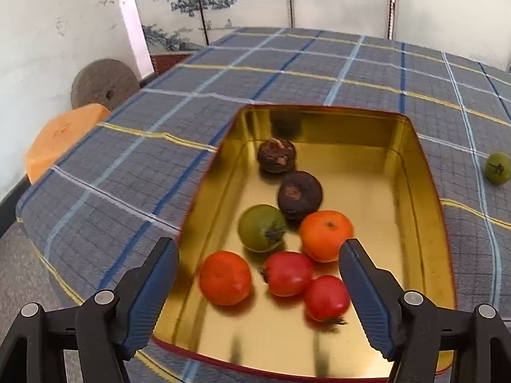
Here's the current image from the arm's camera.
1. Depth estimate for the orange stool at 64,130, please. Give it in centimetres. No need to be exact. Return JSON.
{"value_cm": 74}
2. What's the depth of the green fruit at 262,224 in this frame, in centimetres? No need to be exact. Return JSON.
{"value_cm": 19}
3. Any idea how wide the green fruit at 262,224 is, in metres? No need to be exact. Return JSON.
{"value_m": 0.03}
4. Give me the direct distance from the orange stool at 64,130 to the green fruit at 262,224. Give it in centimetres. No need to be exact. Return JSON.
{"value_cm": 85}
